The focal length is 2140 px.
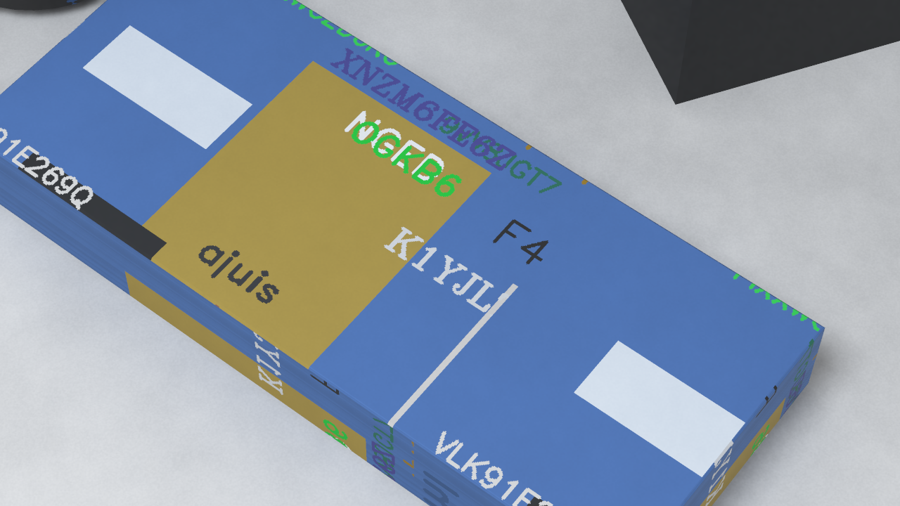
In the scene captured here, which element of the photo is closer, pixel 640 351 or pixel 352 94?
pixel 640 351

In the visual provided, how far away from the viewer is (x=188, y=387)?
65.6 cm

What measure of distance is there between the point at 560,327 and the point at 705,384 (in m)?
0.046

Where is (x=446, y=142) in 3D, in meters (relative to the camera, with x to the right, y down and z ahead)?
(-0.001, -0.035, 0.666)

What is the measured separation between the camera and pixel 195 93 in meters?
0.676

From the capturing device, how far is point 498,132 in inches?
26.33

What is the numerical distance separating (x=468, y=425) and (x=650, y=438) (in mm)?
52

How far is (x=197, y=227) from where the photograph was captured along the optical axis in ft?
2.125

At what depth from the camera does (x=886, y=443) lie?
64.8 centimetres

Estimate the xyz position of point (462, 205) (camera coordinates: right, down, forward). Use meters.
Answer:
(0.004, -0.015, 0.653)

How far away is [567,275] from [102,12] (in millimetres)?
179

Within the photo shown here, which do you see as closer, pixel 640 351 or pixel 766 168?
pixel 640 351

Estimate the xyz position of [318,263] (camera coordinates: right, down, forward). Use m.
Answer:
(-0.040, 0.003, 0.641)

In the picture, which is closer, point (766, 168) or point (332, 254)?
point (332, 254)

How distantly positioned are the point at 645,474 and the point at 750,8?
0.170 metres

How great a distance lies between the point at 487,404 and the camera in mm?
615

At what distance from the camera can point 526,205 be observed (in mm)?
654

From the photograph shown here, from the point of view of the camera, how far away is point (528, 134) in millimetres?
711

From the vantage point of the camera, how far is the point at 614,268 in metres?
0.641

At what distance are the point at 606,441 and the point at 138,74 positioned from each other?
195 mm

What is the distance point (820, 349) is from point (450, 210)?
4.89 inches
